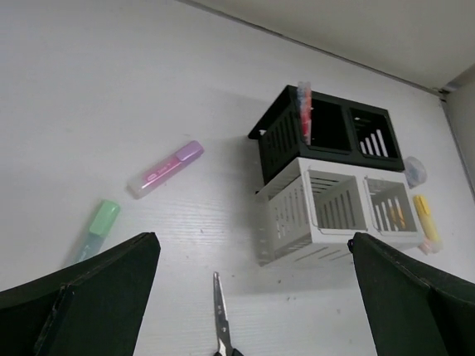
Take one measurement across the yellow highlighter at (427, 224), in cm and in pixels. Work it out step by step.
Actual size ≈ 11.4 cm
Edges: (424, 196), (431, 252)
Size in the image = sqrt((431 - 424)^2 + (252 - 196)^2) = 56 px
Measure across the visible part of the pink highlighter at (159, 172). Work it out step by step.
Actual size ≈ 11.4 cm
Edges: (132, 191), (201, 145)
Size in the image = sqrt((201 - 132)^2 + (191 - 145)^2) = 83 px
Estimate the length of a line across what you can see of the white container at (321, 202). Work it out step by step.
Actual size ≈ 20.4 cm
Edges: (267, 221), (408, 191)
Size in the image = sqrt((408 - 267)^2 + (221 - 191)^2) = 144 px
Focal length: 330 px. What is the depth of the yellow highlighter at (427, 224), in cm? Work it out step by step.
Depth = focal length * actual size / size in the image = 330 * 11.4 / 56 = 67.2 cm
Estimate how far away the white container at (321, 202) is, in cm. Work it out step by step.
Depth = focal length * actual size / size in the image = 330 * 20.4 / 144 = 46.7 cm
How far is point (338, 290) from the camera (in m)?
0.503
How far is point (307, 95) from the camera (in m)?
0.418
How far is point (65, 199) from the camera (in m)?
0.372
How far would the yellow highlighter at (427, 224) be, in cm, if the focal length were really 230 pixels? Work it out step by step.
Depth = focal length * actual size / size in the image = 230 * 11.4 / 56 = 46.8 cm
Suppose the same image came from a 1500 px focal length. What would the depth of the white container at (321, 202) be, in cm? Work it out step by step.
Depth = focal length * actual size / size in the image = 1500 * 20.4 / 144 = 212.5 cm
